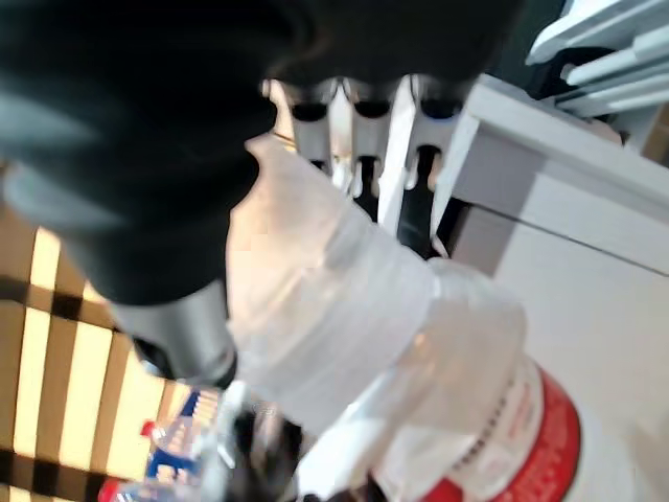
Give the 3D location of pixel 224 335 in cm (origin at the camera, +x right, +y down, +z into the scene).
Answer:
(-2.1, 1.5, 7.3)

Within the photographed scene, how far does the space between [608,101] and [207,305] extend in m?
0.475

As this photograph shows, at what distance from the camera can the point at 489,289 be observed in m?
0.107

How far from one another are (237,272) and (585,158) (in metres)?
0.309

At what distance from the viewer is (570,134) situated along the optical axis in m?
0.261

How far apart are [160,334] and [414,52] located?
78mm

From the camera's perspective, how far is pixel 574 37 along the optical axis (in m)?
0.309

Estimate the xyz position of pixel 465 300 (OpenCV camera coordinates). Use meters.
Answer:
(0.044, 0.010, 0.100)

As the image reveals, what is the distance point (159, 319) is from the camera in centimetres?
6.4

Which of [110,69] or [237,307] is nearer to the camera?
[110,69]

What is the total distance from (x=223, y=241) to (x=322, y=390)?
5.6cm

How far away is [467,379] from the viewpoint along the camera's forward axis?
0.096m

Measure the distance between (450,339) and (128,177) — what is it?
8.9 centimetres

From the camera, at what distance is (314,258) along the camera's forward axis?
0.089 m

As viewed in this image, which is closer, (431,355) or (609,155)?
(431,355)

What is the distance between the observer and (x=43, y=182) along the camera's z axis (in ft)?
0.152

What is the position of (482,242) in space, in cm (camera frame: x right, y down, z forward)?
(13.9, -2.1, 28.2)

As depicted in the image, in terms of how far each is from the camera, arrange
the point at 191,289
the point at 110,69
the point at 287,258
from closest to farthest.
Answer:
the point at 110,69 < the point at 191,289 < the point at 287,258

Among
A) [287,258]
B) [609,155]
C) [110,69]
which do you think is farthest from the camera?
[609,155]

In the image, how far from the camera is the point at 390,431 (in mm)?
95

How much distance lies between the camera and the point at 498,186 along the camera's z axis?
0.906 ft

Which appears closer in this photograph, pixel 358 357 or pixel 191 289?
pixel 191 289

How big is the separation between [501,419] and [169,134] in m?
0.111
